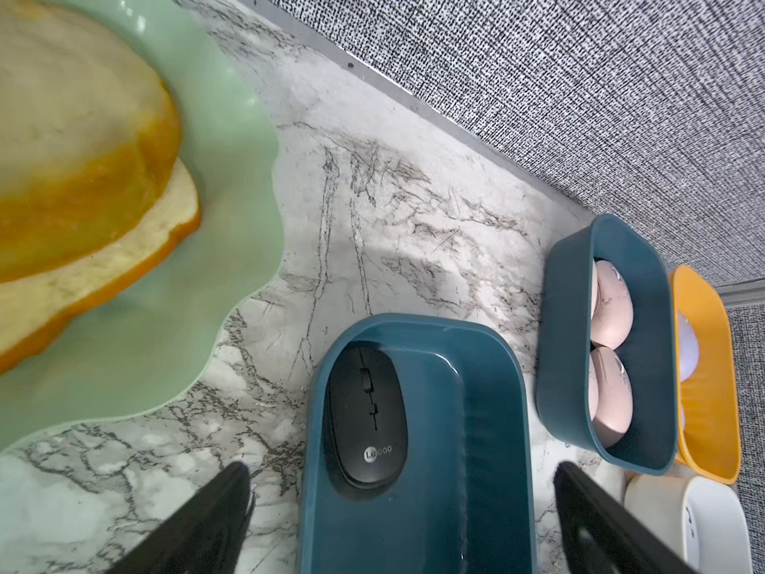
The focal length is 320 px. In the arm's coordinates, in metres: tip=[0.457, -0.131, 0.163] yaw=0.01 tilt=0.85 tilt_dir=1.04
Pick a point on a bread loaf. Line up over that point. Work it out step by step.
Bread loaf: pixel (49, 174)
Where the gripper would land: (313, 434)
Error right in the picture ≈ -0.110 m
Error up in the picture ≈ 0.097 m
Picture right, in the arm's axes = (cos(yaw), sin(yaw)) = (cos(0.01), sin(0.01)) = (1.000, 0.010)
Picture up, in the arm's axes = (-sin(yaw), cos(yaw)) = (-0.010, 1.000)
Move = error right * picture right + error up * picture up = -0.110 * (1.000, 0.010) + 0.097 * (-0.010, 1.000) = (-0.111, 0.096) m
Goal = tip + move = (0.457, -0.131) + (-0.111, 0.096) = (0.346, -0.035) m
Length of the move = sqrt((-0.111)^2 + 0.096^2) = 0.147 m
Lined up already (within 0.02 m)? 0.147 >= 0.02, so no
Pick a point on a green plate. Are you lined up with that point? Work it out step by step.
Green plate: pixel (225, 249)
Where the gripper would land: (313, 434)
Error right in the picture ≈ -0.048 m
Error up in the picture ≈ 0.096 m
Picture right, in the arm's axes = (cos(yaw), sin(yaw)) = (cos(0.01), sin(0.01)) = (1.000, 0.010)
Picture up, in the arm's axes = (-sin(yaw), cos(yaw)) = (-0.010, 1.000)
Move = error right * picture right + error up * picture up = -0.048 * (1.000, 0.010) + 0.096 * (-0.010, 1.000) = (-0.049, 0.096) m
Goal = tip + move = (0.457, -0.131) + (-0.049, 0.096) = (0.408, -0.035) m
Length of the move = sqrt((-0.049)^2 + 0.096^2) = 0.108 m
Lined up (within 0.02 m)? 0.108 >= 0.02, so no
